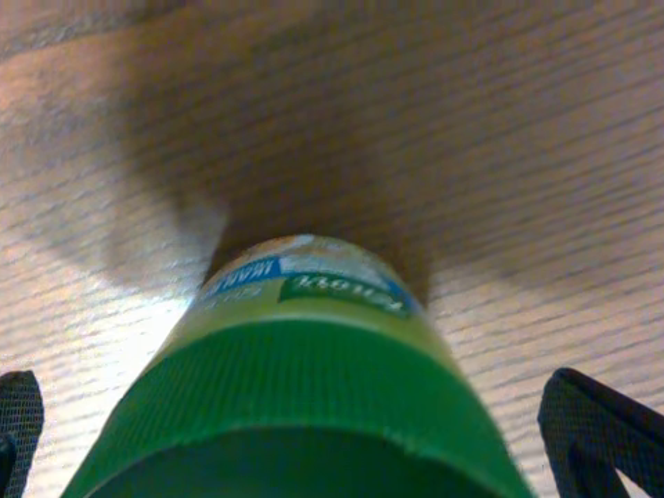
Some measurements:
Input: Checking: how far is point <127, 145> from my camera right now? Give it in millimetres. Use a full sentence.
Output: Seen from the camera, point <127, 145> lies at a depth of 116 mm.
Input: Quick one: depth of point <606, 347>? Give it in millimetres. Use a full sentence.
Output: The distance between the lens and point <606, 347> is 135 mm.
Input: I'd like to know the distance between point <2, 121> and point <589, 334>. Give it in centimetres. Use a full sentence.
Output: Point <2, 121> and point <589, 334> are 17.4 cm apart.
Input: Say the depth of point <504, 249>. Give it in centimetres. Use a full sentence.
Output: The z-distance from the camera to point <504, 249> is 12.7 cm.
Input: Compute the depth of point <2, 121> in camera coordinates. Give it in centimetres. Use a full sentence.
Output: The z-distance from the camera to point <2, 121> is 11.3 cm.
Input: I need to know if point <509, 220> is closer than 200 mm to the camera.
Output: yes
